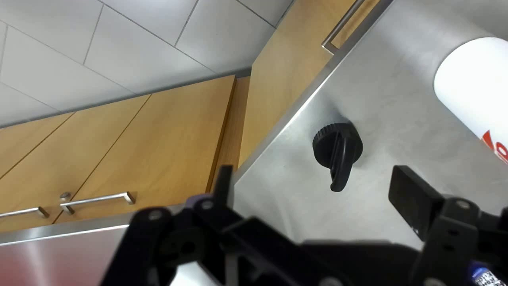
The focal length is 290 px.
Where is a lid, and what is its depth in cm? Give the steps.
Pixel: (337, 153)
Edges: (326, 125), (350, 172)
Apparent size = √((350 - 326)² + (172 - 125)²) = 53 px
Physical size ≈ 7.3 cm
Depth = focal length × physical size / apparent size = 290 × 7.3 / 53 = 39.9 cm
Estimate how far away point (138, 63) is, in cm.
132.5
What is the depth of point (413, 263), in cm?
8.4
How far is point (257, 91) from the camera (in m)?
0.826
